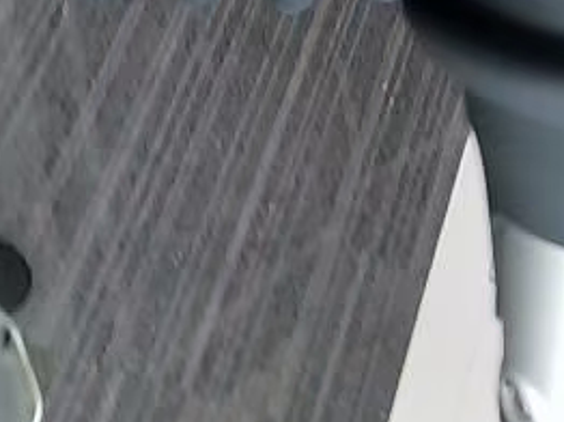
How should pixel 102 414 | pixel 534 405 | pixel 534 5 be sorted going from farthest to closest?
pixel 102 414 → pixel 534 405 → pixel 534 5

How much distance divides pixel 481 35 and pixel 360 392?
2.449 ft

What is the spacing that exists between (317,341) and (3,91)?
404mm

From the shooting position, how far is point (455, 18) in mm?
56

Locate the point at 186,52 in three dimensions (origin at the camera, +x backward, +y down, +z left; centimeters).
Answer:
(-66.1, -16.0, 9.9)

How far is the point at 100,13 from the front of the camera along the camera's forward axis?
620 mm

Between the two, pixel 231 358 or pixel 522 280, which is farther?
pixel 231 358

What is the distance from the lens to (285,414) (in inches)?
28.33

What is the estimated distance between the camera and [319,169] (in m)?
0.74

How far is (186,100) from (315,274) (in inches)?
9.27

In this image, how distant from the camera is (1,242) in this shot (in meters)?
0.59

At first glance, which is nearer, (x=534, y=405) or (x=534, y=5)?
(x=534, y=5)

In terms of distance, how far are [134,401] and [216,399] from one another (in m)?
0.08

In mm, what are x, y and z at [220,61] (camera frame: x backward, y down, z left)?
(-679, -155, 66)

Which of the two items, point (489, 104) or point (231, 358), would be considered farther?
point (231, 358)

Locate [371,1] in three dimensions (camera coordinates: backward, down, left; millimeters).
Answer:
(-767, -250, -104)

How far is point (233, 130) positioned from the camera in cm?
68.7

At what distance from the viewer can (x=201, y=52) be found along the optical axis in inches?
26.32

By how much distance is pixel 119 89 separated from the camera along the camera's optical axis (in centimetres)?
63.0

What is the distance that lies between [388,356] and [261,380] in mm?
163

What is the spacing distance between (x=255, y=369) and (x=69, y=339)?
189 mm

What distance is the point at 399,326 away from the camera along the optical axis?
79.3 cm

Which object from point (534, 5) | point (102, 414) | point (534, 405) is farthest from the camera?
point (102, 414)
